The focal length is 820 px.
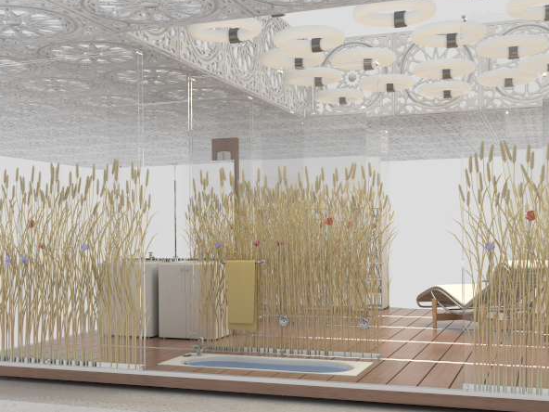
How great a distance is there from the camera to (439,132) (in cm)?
1430

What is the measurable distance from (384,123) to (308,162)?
578 centimetres

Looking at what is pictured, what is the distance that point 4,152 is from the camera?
7.02 m

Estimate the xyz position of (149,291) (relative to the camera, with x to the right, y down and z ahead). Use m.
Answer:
(-1.33, 0.92, 8.68)

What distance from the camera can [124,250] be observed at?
663 cm

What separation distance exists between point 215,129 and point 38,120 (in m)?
1.69

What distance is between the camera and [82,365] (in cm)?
672

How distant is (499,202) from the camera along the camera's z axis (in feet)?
18.9

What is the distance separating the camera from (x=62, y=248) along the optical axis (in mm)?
6812

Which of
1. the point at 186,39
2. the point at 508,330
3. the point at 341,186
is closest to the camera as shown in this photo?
the point at 508,330

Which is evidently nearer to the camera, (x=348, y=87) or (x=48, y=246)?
(x=48, y=246)

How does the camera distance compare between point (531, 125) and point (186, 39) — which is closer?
point (531, 125)

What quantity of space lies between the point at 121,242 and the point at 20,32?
1937mm

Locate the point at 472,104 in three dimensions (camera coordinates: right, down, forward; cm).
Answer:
(135, -69, 584)

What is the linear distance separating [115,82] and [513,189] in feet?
10.5

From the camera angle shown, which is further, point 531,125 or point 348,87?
point 348,87

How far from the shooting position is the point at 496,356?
18.8ft

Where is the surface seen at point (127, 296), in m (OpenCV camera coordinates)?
(-1.20, 0.74, 6.61)

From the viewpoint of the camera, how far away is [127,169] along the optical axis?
6640 millimetres

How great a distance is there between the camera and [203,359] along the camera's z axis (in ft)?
24.2

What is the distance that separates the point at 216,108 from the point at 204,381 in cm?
268

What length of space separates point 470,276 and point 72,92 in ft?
11.5

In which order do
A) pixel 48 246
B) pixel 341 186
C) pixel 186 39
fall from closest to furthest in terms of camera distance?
pixel 48 246 → pixel 341 186 → pixel 186 39
